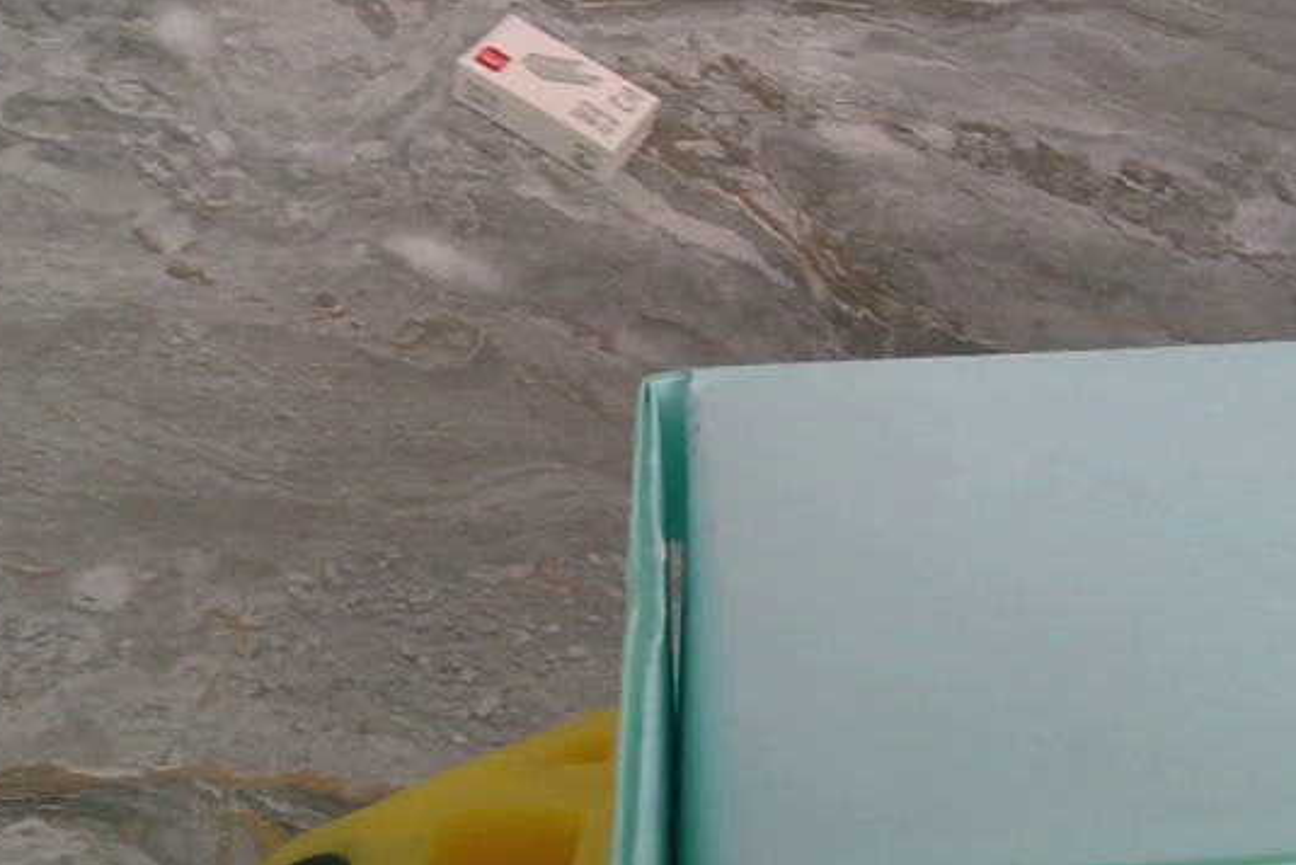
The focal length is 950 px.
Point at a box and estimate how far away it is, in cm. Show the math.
Location: (534, 86)
Endpoints: (473, 49), (638, 146)
Apparent size = √((638 − 473)² + (146 − 49)²) = 191 px
True size ≈ 5.7 cm
Distance = focal length × true size ÷ apparent size = 950 × 5.7 ÷ 191 = 28.4 cm
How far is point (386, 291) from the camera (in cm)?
25.0
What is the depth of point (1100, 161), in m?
0.363
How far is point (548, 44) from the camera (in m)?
0.292
